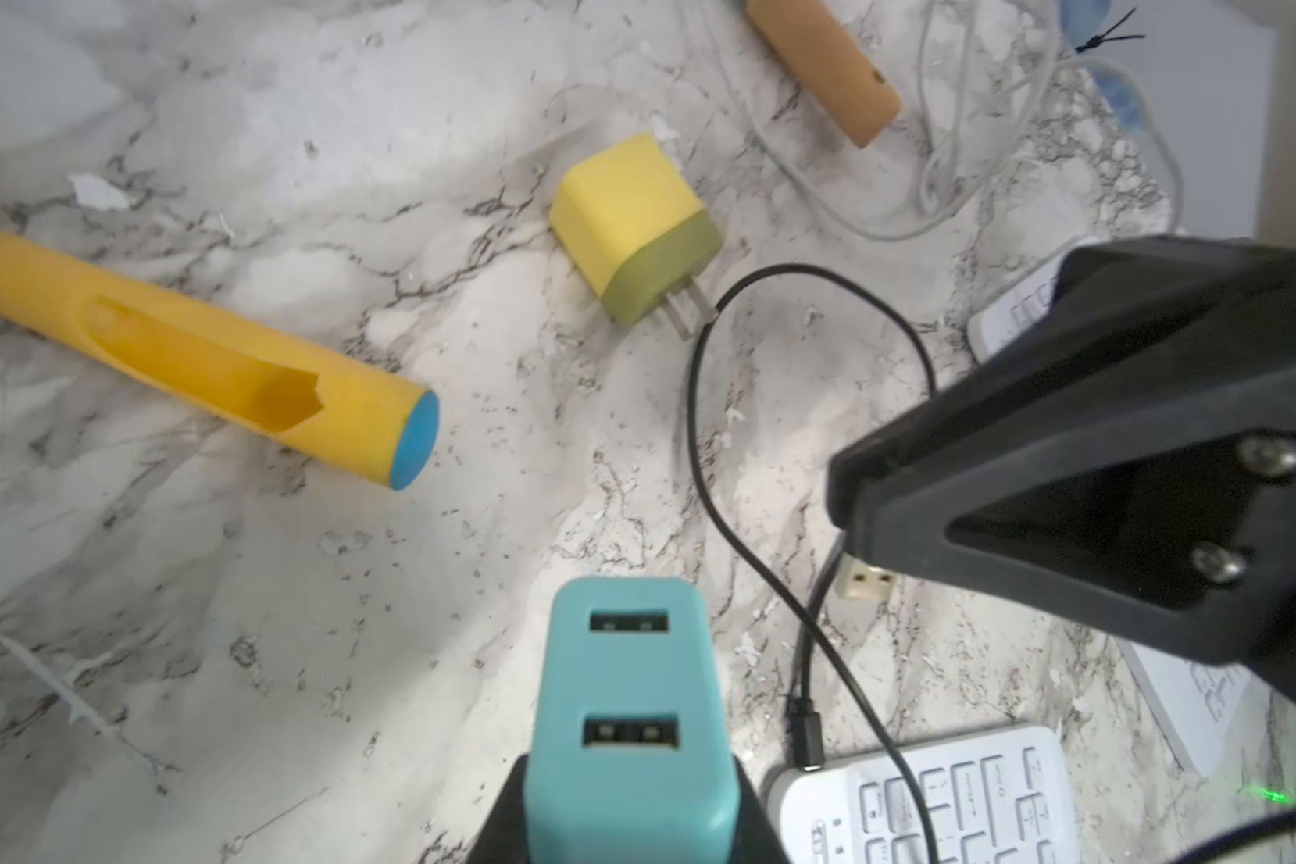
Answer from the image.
Compare the depth of the yellow trowel and the yellow charger at <629, 224>. Which is farther?
Answer:
The yellow charger.
How much is the width of the yellow charger at <629, 224>?
Answer:
Approx. 0.045 m.
Let me know the depth of the teal two-port charger at <629, 715>.
Answer:
Approx. 0.071 m.
